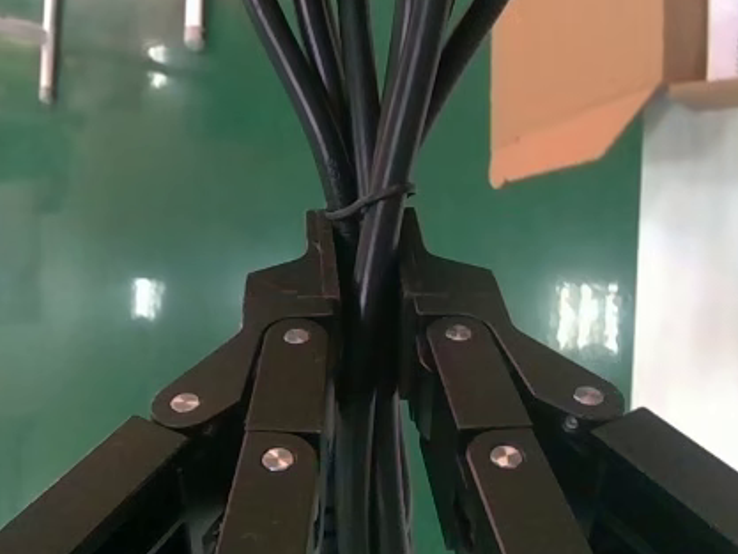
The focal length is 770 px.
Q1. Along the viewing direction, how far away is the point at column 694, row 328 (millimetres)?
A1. I'd estimate 464 mm.

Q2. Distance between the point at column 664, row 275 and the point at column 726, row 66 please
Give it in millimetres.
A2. Estimated: 126 mm.

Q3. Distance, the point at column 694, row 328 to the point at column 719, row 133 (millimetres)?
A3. Roughly 114 mm in a straight line.

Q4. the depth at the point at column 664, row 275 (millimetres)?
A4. Around 474 mm.

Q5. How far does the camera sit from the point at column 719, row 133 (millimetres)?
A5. Approximately 458 mm.

